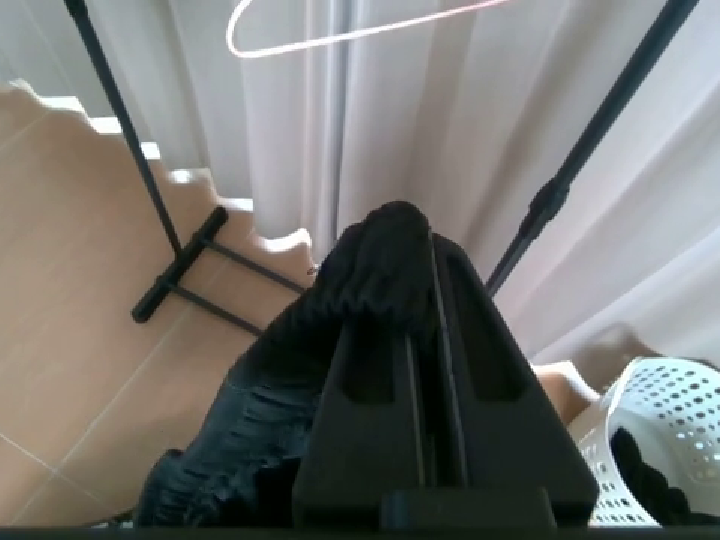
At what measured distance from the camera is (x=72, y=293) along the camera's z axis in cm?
131.5

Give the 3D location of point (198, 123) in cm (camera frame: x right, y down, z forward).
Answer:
(-43.7, -39.9, 132.8)

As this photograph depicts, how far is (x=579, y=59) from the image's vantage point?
0.600 m

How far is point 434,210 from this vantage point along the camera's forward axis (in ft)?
3.195

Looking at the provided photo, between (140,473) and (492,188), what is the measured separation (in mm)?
998

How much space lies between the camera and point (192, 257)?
54.64 inches

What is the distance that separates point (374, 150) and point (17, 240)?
109.5 centimetres

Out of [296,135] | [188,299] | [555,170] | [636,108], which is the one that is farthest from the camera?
[188,299]

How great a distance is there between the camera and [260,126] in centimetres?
104.2

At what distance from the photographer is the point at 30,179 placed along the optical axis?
148.5 centimetres

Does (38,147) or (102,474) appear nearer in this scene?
(102,474)

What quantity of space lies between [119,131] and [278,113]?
83.8 cm

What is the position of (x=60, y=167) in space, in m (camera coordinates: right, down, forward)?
(-0.927, -0.320, 1.518)

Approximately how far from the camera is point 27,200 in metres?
1.448

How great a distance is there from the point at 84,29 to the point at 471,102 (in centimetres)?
61.7

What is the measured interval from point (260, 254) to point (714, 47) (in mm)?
1155

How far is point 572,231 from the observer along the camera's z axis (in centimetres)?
89.0

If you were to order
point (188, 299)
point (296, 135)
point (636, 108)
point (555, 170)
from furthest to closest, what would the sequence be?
point (188, 299)
point (296, 135)
point (555, 170)
point (636, 108)

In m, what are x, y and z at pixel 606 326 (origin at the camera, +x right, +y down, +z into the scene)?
(0.535, 0.122, 1.019)

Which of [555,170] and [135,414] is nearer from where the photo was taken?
[555,170]

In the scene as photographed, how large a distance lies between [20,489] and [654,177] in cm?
137.8

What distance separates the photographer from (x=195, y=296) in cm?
133.1

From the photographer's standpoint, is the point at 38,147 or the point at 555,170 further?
the point at 38,147
